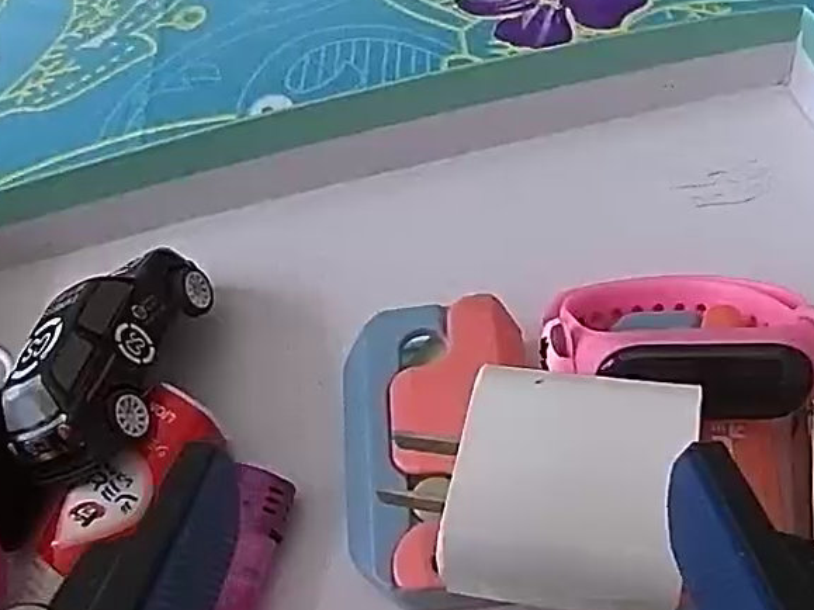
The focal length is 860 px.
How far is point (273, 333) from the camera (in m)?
0.23
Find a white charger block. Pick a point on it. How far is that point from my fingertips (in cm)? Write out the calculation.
Where the fingertips would meet: pixel (454, 474), depth: about 12.9 cm
White charger block: pixel (557, 503), depth: about 14.0 cm
Forward = object depth - fingertip depth = 14.0 - 12.9 = 1.1 cm
Right of the fingertips: about 1.7 cm
Down from the fingertips: about 0.8 cm
Distance = sqrt(forward^2 + right^2 + down^2) = sqrt(1.1^2 + 1.7^2 + 0.8^2) = 2.2 cm
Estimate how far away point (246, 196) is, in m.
0.25
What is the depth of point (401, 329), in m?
0.20
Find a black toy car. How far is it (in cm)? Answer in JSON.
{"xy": [72, 402], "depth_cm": 17.4}
